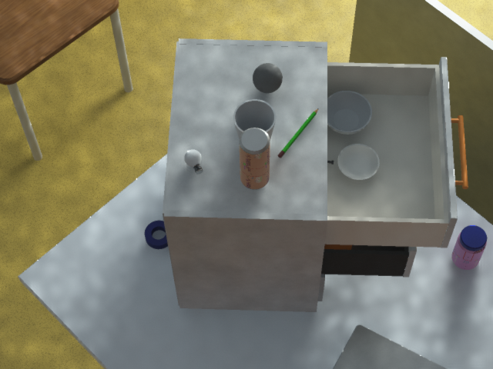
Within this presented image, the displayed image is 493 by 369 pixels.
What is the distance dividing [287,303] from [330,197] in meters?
0.288

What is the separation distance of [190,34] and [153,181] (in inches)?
51.92

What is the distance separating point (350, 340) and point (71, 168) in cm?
145.4

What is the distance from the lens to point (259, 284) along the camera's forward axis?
215.8cm

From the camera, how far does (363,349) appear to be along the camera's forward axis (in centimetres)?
222.5

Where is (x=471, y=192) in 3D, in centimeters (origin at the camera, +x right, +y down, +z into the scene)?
(61.4, 2.2, 292.5)

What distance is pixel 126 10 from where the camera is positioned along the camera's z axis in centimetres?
371.0

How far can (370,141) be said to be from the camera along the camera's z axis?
2139 mm

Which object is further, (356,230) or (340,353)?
(340,353)

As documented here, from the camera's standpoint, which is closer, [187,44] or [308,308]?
[187,44]

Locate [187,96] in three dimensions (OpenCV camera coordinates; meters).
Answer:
(-0.112, -0.168, 2.033)

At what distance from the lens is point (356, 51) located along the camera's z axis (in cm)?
289.5

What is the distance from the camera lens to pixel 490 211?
9.561ft

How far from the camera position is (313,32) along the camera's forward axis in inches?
143.90

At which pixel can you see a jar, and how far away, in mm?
(469,247), 2230 mm

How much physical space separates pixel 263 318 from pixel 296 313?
2.88 inches

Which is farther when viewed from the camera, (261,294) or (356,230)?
(261,294)

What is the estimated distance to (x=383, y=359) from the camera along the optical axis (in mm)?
2214

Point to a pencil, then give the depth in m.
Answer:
(297, 134), 1.980 m
